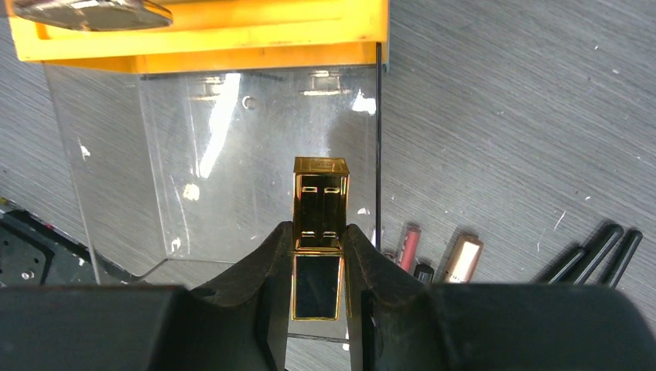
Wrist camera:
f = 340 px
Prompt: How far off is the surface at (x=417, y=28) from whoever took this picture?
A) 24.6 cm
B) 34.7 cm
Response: A)

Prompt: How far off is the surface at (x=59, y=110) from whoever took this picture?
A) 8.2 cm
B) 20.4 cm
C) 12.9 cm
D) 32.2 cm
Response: D)

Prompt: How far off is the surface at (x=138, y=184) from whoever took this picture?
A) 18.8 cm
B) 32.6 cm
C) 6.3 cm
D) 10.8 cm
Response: B)

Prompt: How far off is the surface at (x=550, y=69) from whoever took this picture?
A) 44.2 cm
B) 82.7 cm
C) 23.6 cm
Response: C)

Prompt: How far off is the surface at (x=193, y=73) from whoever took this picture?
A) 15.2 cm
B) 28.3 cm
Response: B)

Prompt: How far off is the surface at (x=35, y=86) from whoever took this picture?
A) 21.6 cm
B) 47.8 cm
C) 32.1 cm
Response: C)

